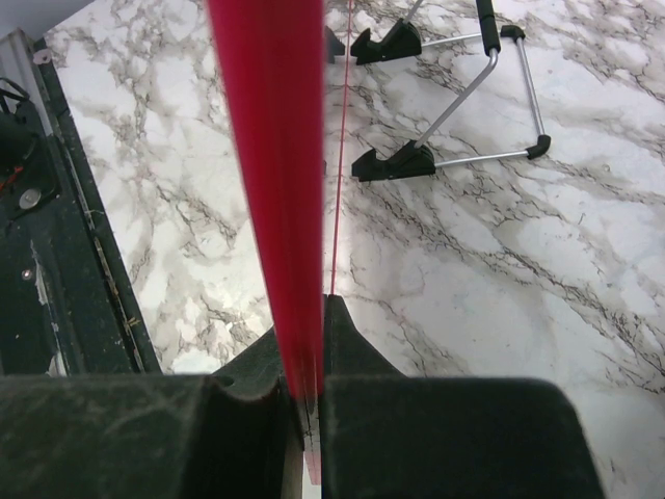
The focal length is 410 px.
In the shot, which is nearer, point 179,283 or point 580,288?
point 580,288

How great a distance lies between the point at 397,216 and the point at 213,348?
19.8 cm

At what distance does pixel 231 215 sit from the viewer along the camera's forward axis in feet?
1.33

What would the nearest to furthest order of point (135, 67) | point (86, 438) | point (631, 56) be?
point (86, 438), point (631, 56), point (135, 67)

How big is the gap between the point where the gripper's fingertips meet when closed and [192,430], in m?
0.12

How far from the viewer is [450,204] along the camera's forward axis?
1.155ft

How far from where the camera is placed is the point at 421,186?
36.6cm

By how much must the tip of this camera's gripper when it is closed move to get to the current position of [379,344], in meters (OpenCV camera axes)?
(0.041, 0.053, 0.173)

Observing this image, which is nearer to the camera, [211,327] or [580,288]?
[580,288]

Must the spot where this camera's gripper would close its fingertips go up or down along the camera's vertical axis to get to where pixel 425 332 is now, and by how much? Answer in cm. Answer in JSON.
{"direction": "down", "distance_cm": 4.3}

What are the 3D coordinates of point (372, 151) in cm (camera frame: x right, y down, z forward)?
(3.5, -9.4, 38.2)

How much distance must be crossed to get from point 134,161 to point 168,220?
10.6 centimetres

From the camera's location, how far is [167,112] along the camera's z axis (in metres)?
0.49

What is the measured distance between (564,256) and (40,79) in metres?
0.72

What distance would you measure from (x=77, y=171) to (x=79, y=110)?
103 millimetres

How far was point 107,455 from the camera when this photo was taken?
0.03m

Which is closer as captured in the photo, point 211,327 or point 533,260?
point 533,260

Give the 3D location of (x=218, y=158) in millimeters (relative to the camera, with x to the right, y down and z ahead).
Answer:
(-126, -101, 441)

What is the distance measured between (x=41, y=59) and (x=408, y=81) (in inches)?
22.44

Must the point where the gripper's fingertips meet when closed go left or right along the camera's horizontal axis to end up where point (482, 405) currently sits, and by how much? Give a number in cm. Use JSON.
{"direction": "right", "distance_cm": 1.8}

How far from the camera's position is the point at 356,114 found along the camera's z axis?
41.7 centimetres

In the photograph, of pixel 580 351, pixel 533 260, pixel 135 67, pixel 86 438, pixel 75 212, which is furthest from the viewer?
pixel 135 67

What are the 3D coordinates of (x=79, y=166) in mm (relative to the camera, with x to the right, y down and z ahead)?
(-313, -104, 493)

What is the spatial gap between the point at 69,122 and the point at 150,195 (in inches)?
8.16

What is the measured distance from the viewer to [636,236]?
30.4cm

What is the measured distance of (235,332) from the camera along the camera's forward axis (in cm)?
35.7

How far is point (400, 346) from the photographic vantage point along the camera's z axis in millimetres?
317
